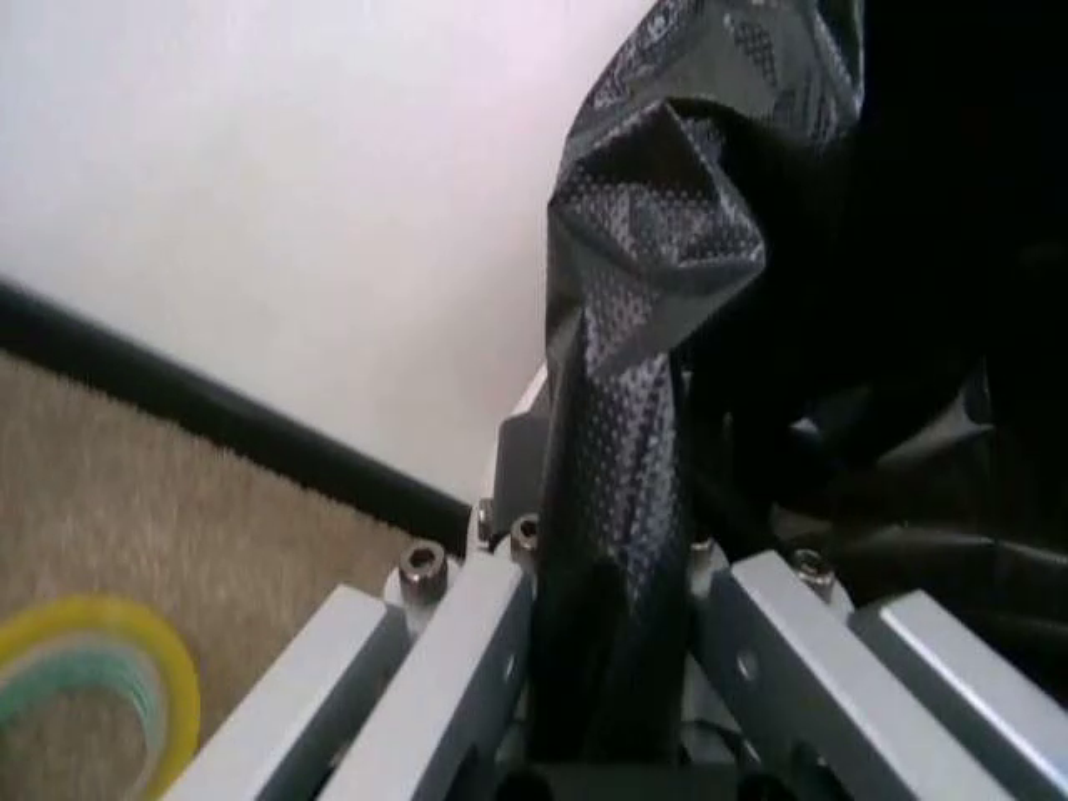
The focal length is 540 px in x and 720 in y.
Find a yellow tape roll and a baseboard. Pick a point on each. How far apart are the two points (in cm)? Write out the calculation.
Yellow tape roll: pixel (79, 616), depth ≈ 30.9 cm
Baseboard: pixel (42, 332), depth ≈ 38.2 cm
Offset in the image plane ≈ 15.7 cm
Depth offset = 38.2 - 30.9 = 7.3 cm
Distance = √(offset in the image plane² + depth offset²) = √(15.7² + 7.3²) = 17.3 cm
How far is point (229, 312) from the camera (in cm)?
38.2
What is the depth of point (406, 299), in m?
0.381
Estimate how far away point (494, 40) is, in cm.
29.4
